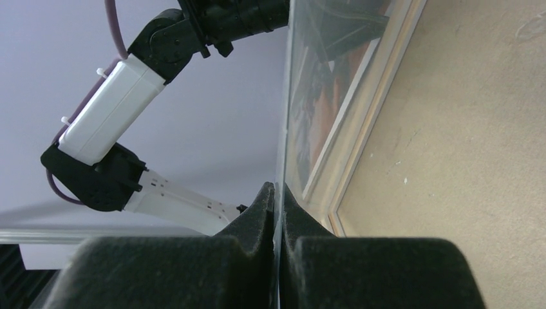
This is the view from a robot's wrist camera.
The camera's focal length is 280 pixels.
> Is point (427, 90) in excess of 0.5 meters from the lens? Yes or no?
no
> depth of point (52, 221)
The camera is 0.811 meters from point (52, 221).
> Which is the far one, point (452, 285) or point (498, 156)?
Point (498, 156), it's more distant.
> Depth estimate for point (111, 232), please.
I'd say 0.846 meters.
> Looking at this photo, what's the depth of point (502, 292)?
Estimated at 0.174 meters.
